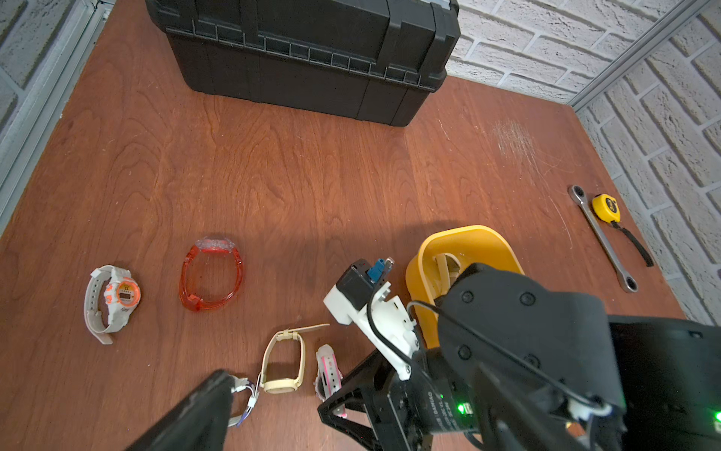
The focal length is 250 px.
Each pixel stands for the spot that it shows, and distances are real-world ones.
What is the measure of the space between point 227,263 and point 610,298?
2.183ft

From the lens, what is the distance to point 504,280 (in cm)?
13.6

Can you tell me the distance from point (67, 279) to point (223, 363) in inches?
7.22

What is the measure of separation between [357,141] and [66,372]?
0.444 metres

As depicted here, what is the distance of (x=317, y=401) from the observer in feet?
0.935

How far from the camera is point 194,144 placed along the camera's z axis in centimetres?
36.3

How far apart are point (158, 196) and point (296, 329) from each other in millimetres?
238

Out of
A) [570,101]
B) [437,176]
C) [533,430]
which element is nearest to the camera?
[533,430]

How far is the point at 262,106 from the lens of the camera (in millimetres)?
422

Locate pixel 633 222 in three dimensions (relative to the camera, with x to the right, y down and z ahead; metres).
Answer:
(0.649, -0.017, 0.587)

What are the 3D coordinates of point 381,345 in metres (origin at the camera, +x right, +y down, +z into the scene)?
(0.018, 0.077, 0.181)

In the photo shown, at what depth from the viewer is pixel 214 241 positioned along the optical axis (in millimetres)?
294

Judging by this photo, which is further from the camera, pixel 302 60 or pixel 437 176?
pixel 437 176

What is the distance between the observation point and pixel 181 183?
1.106ft

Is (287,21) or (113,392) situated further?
(287,21)

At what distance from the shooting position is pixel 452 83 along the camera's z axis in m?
0.606

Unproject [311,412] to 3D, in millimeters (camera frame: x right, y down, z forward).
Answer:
(-49, 189, 280)

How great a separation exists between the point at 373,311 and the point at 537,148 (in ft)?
2.080

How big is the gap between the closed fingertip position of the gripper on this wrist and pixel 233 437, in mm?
249

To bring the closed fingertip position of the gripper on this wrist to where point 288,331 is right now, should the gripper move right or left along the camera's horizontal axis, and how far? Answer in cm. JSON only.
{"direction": "left", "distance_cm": 7.8}

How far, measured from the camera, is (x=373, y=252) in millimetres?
375

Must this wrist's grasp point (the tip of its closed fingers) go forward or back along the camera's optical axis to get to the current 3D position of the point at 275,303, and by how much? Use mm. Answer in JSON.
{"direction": "forward", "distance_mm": 216}

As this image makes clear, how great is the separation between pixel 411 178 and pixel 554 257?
0.310 meters

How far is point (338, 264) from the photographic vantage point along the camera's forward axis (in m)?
0.353

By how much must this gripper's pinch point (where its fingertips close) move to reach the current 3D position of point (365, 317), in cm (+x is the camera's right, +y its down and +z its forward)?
(0.7, 1.0, 9.3)

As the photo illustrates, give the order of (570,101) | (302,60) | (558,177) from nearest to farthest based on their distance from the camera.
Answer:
(302,60) < (558,177) < (570,101)

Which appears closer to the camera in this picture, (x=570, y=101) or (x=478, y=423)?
(x=478, y=423)
